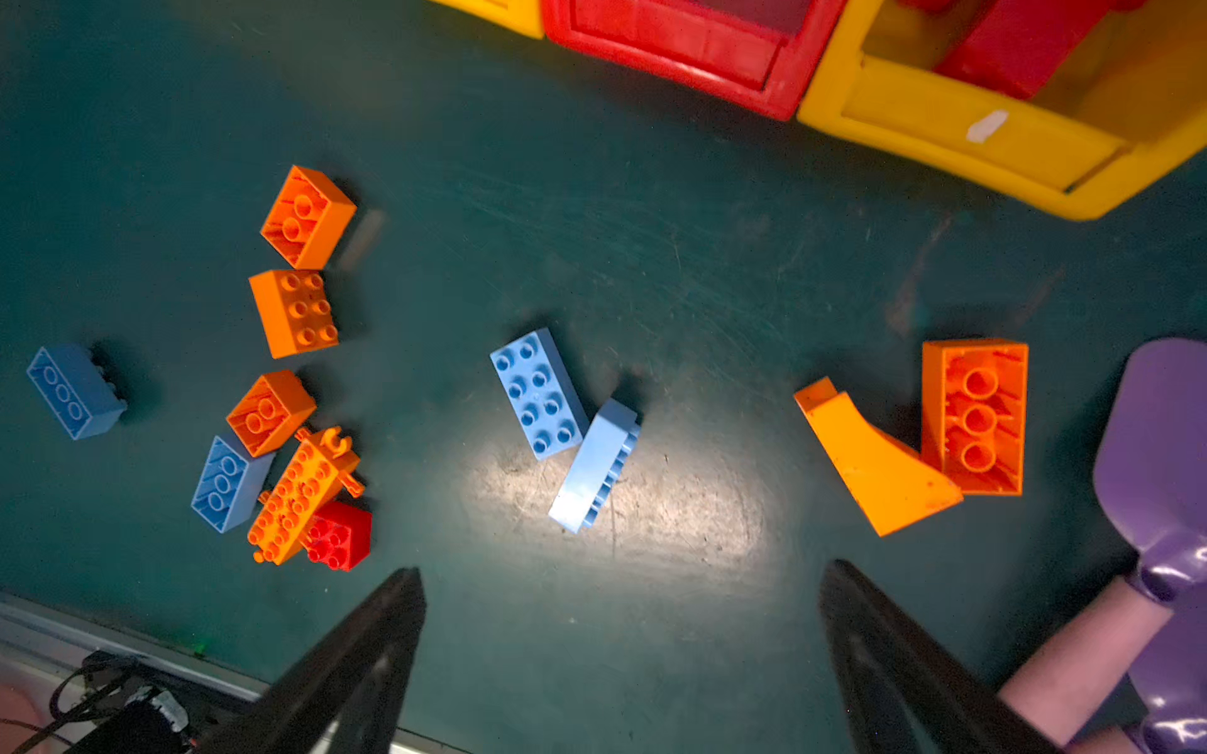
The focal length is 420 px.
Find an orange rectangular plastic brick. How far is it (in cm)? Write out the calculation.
Position in the image: (974, 372)
Edge pixels: (973, 494), (975, 340)
Size in pixels = √((975 − 973)² + (494 − 340)²) = 154 px
Real size ≈ 6.5 cm
Depth = focal length × real size / size in pixels = 420 × 6.5 / 154 = 17.7 cm
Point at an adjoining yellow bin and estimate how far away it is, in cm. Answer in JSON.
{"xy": [1070, 150], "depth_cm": 15.3}
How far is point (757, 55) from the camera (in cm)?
16.9
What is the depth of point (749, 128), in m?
0.212
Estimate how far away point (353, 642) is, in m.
0.071
